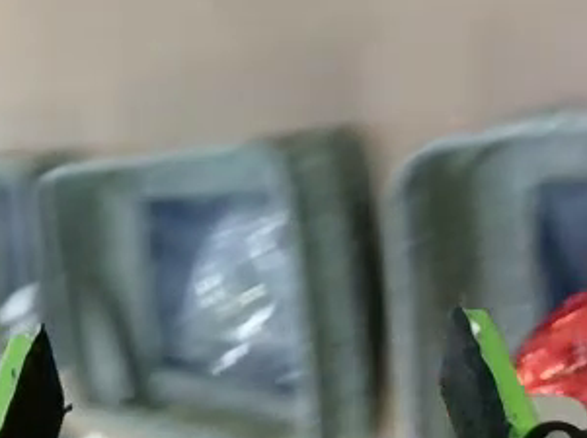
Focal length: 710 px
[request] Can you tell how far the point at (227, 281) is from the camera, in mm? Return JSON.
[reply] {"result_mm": 480}
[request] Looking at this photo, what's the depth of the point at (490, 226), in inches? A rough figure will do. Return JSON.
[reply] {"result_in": 15}
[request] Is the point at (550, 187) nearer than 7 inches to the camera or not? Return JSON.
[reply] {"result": false}
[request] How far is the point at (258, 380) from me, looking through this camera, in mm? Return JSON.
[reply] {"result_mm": 550}
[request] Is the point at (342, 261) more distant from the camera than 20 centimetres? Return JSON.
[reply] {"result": true}
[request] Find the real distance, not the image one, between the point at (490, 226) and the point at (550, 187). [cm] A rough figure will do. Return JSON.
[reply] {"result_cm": 4}
